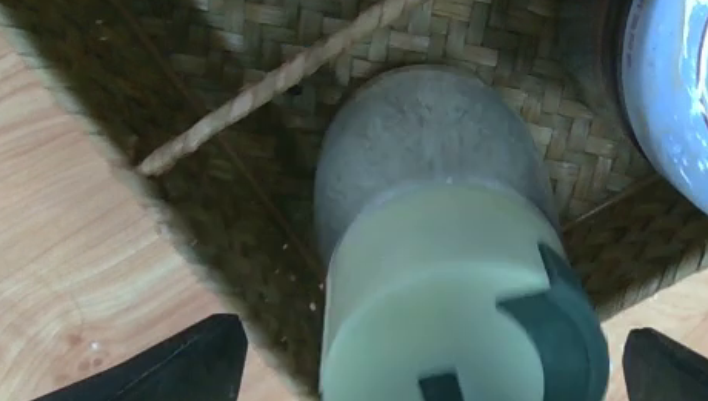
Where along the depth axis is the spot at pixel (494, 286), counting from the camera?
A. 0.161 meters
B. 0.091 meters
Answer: B
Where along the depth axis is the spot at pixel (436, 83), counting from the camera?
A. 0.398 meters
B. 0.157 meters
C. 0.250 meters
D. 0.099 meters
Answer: B
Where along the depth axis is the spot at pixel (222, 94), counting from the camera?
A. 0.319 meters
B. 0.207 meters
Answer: B
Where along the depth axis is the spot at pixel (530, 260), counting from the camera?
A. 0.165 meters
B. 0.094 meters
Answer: B
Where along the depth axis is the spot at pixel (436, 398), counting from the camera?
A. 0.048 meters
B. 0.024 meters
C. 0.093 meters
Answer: C
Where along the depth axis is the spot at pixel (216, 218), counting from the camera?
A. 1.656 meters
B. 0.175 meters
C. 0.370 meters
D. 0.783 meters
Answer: B
